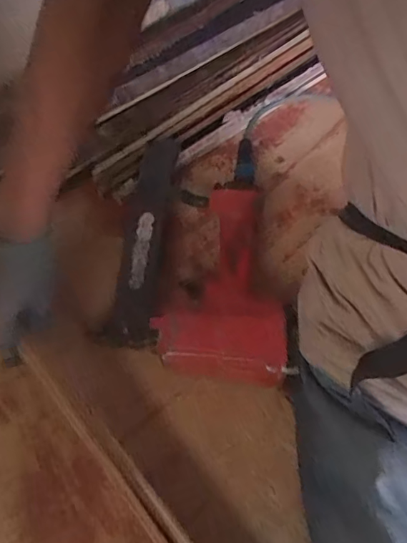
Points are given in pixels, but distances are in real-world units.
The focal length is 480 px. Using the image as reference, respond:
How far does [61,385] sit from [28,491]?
0.360ft

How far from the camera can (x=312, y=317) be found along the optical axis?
0.484m

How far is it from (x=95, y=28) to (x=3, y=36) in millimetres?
380

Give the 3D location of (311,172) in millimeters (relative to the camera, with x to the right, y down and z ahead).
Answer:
(165, -151, 723)

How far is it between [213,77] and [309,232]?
30.9cm

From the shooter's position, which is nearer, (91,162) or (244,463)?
(244,463)

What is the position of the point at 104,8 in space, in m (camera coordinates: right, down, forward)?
(-0.077, -0.206, 0.366)

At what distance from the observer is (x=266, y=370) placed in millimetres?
506

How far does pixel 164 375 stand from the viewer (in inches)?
21.92

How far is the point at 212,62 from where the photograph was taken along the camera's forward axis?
783mm

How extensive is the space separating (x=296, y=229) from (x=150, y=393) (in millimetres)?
302

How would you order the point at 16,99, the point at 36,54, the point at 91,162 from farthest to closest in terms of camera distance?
the point at 16,99 > the point at 91,162 > the point at 36,54

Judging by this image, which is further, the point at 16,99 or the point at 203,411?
the point at 16,99

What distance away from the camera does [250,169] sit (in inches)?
26.91

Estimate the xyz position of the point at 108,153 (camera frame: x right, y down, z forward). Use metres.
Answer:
(-0.136, -0.169, 0.676)

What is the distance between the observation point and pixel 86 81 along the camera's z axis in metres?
0.432

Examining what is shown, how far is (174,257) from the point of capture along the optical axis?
64.3 cm

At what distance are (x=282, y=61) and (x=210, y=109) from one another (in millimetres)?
180

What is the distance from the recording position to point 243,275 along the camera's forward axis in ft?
1.896

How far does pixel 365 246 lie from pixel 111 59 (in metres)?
0.282

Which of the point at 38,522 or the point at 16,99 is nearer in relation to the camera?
the point at 38,522

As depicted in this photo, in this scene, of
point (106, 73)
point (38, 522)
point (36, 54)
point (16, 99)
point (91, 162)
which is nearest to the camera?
point (36, 54)

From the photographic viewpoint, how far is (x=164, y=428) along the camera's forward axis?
53.4cm
